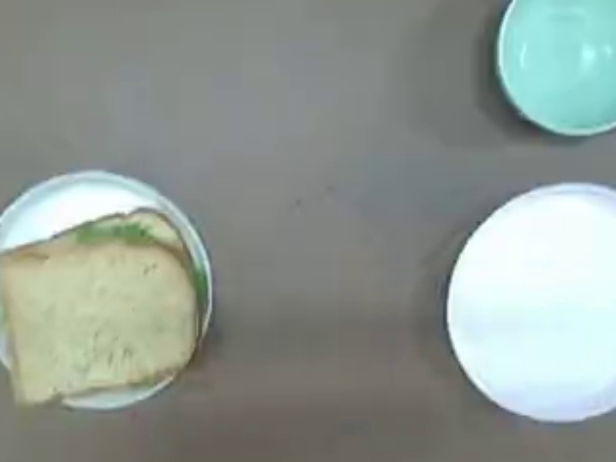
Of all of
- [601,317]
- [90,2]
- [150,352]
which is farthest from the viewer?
[601,317]

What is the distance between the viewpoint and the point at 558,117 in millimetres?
601

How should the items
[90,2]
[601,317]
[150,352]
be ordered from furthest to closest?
[601,317] > [90,2] > [150,352]

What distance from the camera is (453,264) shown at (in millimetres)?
614

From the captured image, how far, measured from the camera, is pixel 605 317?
0.620 m

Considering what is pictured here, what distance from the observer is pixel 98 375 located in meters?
0.546

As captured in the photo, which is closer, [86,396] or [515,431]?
[86,396]

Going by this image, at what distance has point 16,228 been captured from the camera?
0.573 m

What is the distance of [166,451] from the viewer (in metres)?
0.598

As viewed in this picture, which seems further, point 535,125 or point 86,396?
point 535,125

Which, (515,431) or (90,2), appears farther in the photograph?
(515,431)

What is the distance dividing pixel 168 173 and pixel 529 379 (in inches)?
13.08

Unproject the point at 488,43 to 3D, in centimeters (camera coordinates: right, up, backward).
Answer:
(13.5, 14.1, -61.0)

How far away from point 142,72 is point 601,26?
34.6cm

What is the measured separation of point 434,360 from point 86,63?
1.189ft

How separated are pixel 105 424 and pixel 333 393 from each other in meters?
0.188

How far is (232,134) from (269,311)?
0.468 ft

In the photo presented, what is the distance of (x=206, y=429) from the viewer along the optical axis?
23.66 inches

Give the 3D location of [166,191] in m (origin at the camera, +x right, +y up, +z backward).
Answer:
(-0.113, 0.031, -0.592)

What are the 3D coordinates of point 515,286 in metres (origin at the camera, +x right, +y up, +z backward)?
(0.162, -0.045, -0.613)

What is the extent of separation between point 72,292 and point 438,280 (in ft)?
0.939

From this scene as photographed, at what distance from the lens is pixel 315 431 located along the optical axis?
1.996 feet

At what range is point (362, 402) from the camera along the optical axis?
0.611 meters
